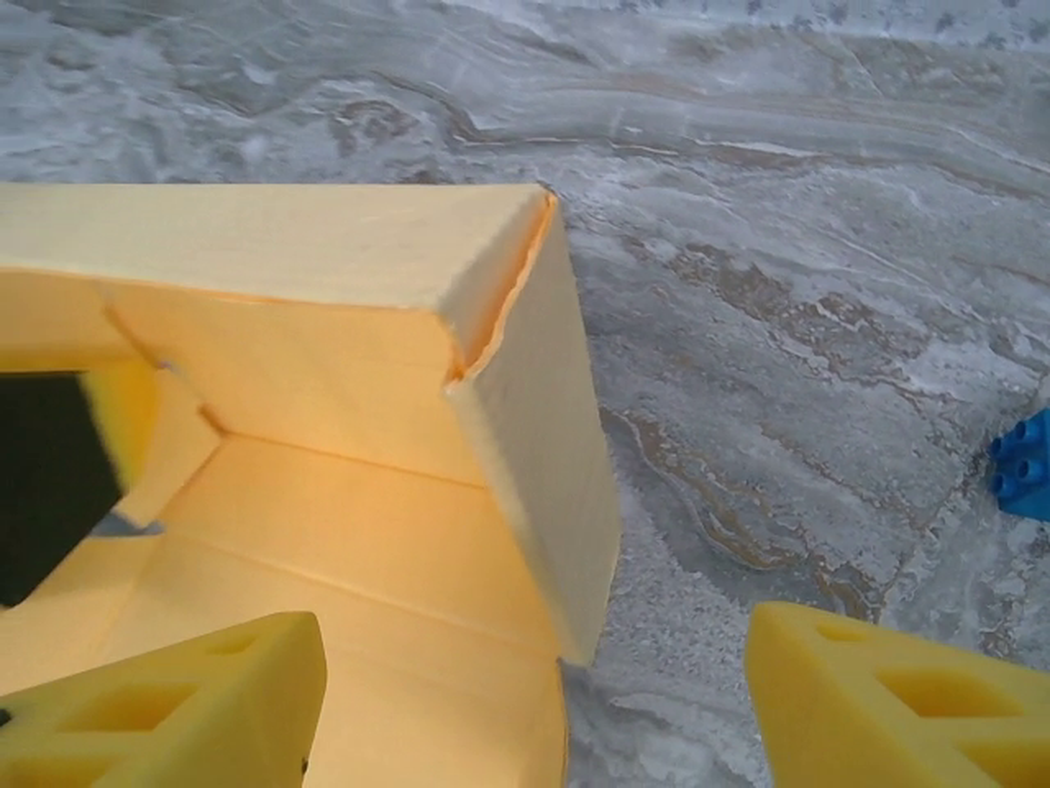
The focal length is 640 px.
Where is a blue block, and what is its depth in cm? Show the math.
Position in the image: (1019, 452)
Edges: (1018, 422), (1018, 514)
Size in pixels = 514 - 422 = 92 px
Physical size: about 3.6 cm
Depth = focal length * physical size / size in pixels = 640 * 3.6 / 92 = 25.0 cm
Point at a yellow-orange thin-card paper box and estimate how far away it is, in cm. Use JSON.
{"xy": [378, 458], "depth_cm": 19.6}
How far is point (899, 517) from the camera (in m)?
0.25
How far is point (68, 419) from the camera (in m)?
0.16
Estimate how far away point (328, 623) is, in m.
0.18
